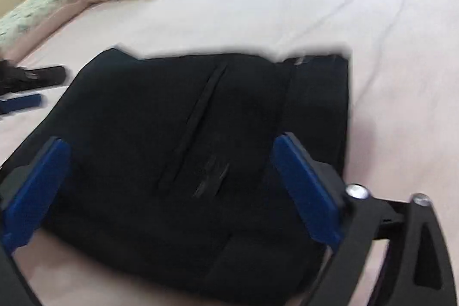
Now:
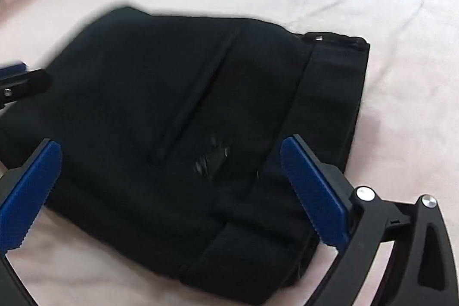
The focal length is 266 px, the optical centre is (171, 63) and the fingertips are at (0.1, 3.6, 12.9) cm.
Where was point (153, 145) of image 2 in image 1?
[156, 176]
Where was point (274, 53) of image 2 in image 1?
[262, 77]
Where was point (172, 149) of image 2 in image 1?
[174, 178]
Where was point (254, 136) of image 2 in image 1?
[250, 155]
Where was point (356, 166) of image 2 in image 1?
[353, 172]
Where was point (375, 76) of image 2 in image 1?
[364, 84]
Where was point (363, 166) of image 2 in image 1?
[360, 171]
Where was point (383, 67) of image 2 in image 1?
[371, 73]
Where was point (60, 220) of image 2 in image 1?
[77, 257]
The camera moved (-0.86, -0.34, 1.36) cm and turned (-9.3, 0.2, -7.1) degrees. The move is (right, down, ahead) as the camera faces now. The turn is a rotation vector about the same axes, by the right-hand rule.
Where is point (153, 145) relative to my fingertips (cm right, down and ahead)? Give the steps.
Same point in image 1: (156, 176)
Lens distortion: too large to triangulate
Depth by eye ~ 17.7 cm
Right of the camera ~ -1.3 cm
Down from the camera ~ 5.7 cm
From the fingertips = (right, down, depth) - fingertips = (-1.3, 5.7, 17.7) - (0.1, 3.6, 12.9) = (-1.4, 2.1, 4.8) cm
Between the fingers? no
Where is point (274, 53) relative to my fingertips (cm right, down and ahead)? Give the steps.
Same point in image 1: (262, 77)
Lens distortion: too large to triangulate
Depth by eye ~ 19.9 cm
Right of the camera ~ 8.2 cm
Down from the camera ~ -0.8 cm
From the fingertips = (right, down, depth) - fingertips = (8.2, -0.8, 19.9) - (0.1, 3.6, 12.9) = (8.1, -4.4, 7.0) cm
Between the fingers? no
